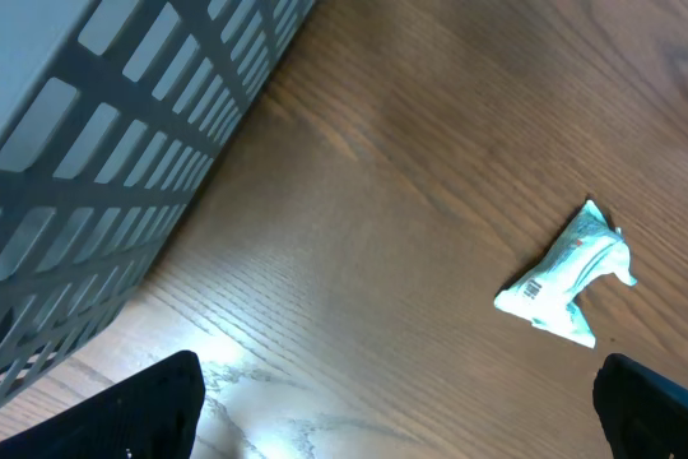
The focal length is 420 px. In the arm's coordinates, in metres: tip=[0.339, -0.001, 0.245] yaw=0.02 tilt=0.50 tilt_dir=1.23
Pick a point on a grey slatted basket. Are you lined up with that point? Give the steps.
Grey slatted basket: at (103, 151)
Going straight down, the gripper lands at: (337, 272)
Gap right in the image ~ -0.090 m
Gap up in the image ~ 0.060 m
Image right, in the arm's axes = (cos(yaw), sin(yaw)) = (cos(0.02), sin(0.02)) = (1.000, 0.020)
Image up, in the arm's axes = (-sin(yaw), cos(yaw)) = (-0.020, 1.000)
Move = gap right * image right + gap up * image up = -0.090 * (1.000, 0.020) + 0.060 * (-0.020, 1.000) = (-0.091, 0.058) m
Target = tip + move = (0.339, -0.001) + (-0.091, 0.058) = (0.248, 0.057) m
Length of the move = sqrt((-0.091)**2 + 0.058**2) = 0.108 m
Lined up (within 0.02 m)? 0.108 >= 0.02, so no
